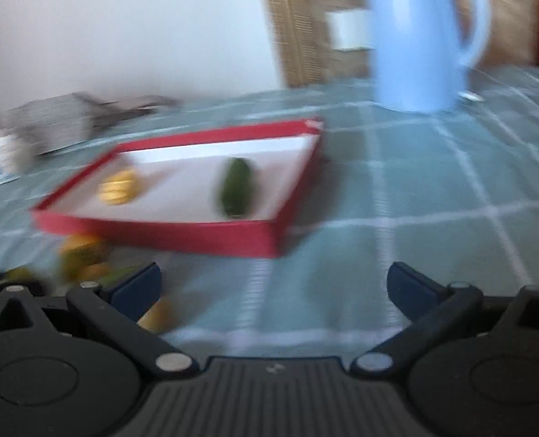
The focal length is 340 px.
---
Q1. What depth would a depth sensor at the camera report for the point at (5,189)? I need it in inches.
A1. ~22.4 inches.

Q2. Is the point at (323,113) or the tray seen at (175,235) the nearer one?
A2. The tray seen at (175,235).

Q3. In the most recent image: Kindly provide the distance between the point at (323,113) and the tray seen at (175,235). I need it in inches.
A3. ~12.8 inches.

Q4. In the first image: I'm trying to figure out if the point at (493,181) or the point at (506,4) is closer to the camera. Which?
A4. The point at (493,181).

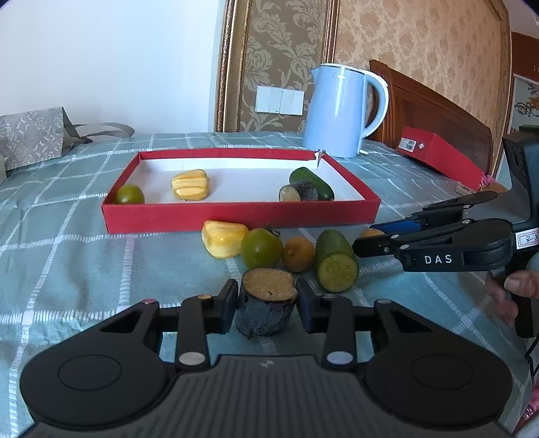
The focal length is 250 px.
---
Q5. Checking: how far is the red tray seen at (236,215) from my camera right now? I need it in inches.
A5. ~9.7 inches.

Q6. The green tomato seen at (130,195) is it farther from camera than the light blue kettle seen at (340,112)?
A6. No.

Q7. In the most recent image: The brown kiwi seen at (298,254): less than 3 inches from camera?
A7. No.

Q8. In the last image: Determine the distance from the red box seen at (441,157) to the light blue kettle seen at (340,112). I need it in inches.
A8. ~14.1 inches.

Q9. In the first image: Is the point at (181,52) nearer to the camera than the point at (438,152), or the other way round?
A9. The point at (438,152).

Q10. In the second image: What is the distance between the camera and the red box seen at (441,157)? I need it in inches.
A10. ~23.6 inches.

